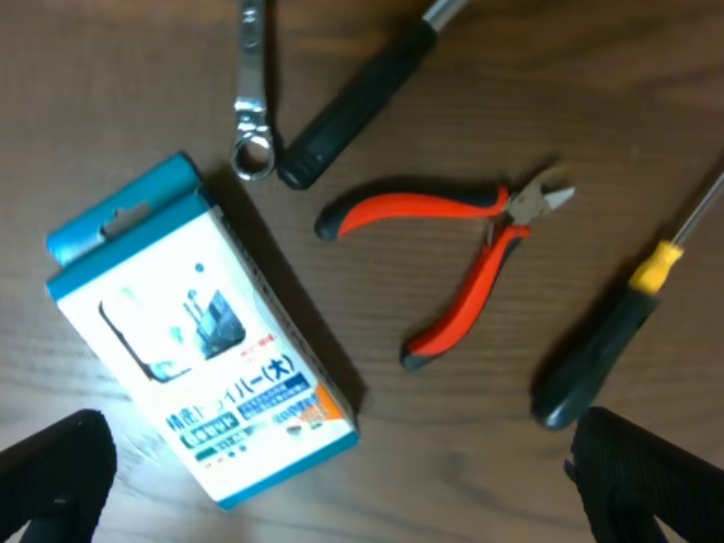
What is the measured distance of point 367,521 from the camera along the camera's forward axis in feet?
0.857

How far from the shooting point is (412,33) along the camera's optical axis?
18.8 cm

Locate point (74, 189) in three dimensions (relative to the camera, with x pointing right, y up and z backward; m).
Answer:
(-0.123, 0.035, -0.202)

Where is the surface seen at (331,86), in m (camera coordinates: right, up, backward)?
(-0.013, 0.076, -0.200)

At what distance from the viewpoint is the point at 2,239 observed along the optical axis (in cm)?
20.5

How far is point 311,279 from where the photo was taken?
0.727ft

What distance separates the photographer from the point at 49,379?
22.5 cm

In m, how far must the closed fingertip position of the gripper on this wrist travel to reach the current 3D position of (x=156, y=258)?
0.128

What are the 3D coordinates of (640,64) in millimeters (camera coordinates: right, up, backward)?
(115, 86, -208)

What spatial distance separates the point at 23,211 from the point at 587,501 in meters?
0.229

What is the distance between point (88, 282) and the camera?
191 millimetres

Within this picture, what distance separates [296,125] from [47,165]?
107 mm

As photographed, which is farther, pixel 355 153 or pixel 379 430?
pixel 379 430

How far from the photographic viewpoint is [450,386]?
0.243 metres

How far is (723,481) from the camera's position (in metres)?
0.068

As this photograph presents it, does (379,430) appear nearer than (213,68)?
No

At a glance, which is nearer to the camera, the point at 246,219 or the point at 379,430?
the point at 246,219

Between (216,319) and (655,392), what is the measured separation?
218 mm

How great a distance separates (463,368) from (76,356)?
0.607 feet

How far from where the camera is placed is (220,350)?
0.663ft

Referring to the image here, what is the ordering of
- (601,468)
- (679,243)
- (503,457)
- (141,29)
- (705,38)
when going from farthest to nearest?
(503,457) > (679,243) > (705,38) > (141,29) > (601,468)

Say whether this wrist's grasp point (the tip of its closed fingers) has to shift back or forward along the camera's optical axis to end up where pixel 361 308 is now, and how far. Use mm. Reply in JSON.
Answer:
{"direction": "forward", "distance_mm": 133}

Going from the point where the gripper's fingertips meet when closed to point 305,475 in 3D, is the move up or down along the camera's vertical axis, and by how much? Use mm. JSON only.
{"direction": "down", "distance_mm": 71}

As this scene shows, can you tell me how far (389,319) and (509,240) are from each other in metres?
0.063

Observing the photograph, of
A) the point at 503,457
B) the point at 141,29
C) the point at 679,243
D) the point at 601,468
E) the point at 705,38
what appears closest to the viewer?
the point at 601,468

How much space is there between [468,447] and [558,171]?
0.464 feet

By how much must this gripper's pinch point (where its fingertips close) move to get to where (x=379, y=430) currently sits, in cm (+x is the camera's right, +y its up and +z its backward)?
(1.4, -4.5, -15.2)
